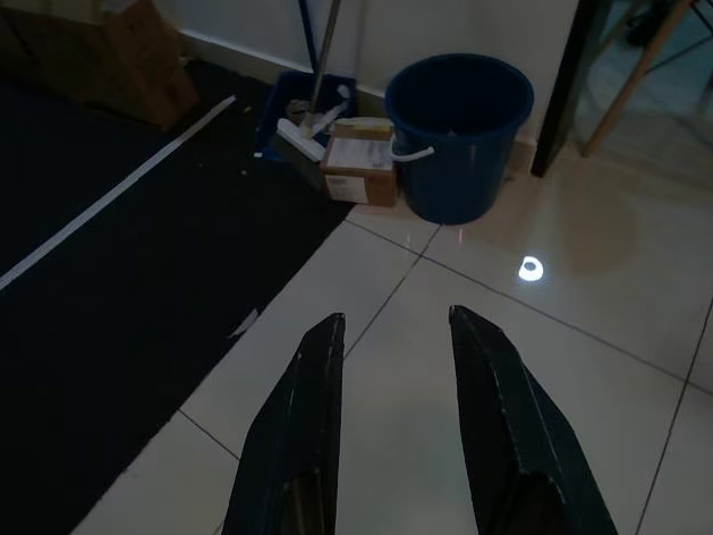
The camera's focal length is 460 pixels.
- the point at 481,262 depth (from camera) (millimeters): 961
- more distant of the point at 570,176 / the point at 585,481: point at 570,176
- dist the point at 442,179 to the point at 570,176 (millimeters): 368
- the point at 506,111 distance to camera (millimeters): 941
